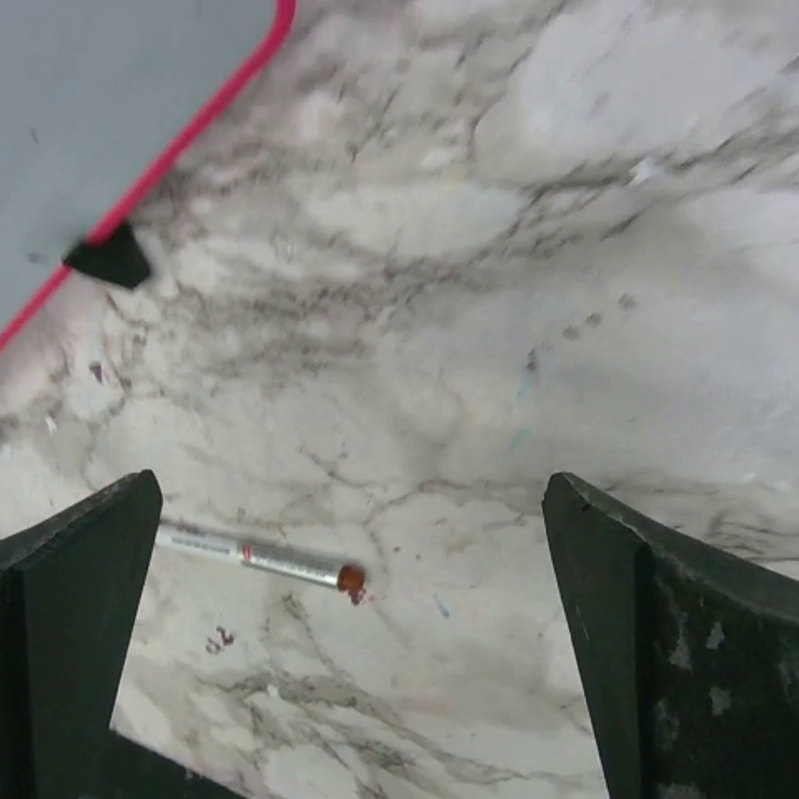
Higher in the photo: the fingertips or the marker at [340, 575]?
In the photo, the fingertips appear higher than the marker at [340, 575].

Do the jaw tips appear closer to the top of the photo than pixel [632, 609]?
Yes.

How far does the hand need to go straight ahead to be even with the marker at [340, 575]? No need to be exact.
Estimated 3 centimeters.

